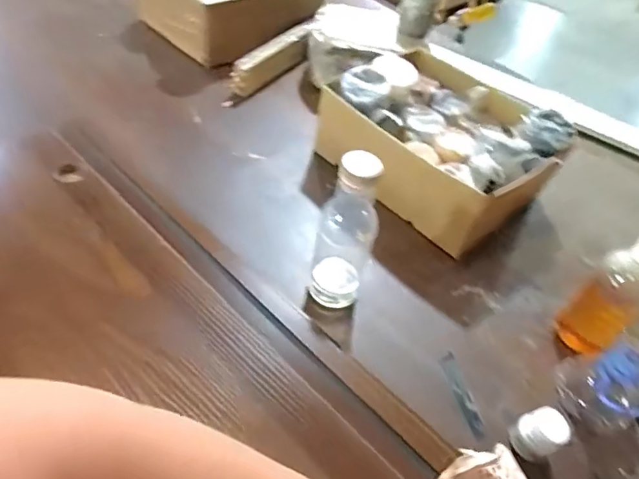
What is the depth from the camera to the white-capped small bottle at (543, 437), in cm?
50.1
